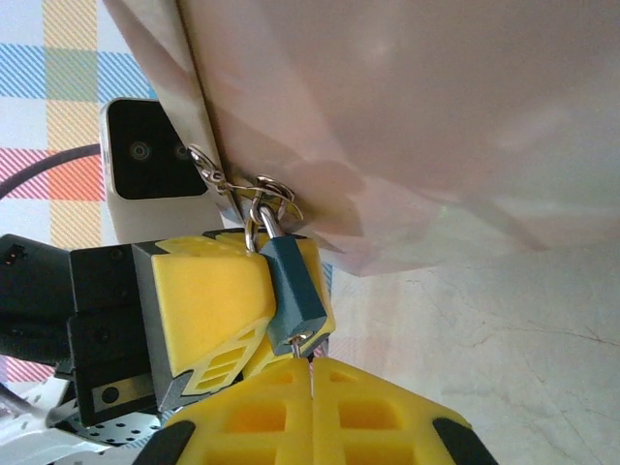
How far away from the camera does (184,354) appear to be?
0.10 m

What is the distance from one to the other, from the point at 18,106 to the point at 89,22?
0.19 m

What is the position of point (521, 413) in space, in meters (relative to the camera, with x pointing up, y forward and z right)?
(-0.089, 0.188, 0.108)

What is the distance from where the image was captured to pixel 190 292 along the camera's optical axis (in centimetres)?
10.2

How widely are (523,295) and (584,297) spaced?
3.6 cm

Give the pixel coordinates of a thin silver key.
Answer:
(298, 347)

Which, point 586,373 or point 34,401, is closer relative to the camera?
point 586,373

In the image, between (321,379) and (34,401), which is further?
(34,401)

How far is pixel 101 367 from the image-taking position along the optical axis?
142 mm

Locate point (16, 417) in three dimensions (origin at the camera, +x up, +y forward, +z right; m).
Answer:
(-0.137, 0.283, -0.216)

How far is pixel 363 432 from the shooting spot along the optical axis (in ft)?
0.20

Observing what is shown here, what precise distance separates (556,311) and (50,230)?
0.77 meters

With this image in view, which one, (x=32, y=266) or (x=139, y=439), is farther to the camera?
(x=139, y=439)

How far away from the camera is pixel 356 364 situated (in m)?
0.50

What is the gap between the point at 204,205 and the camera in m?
0.17

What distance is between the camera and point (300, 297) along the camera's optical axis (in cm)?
9.3

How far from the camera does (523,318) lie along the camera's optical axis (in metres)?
0.19

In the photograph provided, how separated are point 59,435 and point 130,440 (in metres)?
0.05
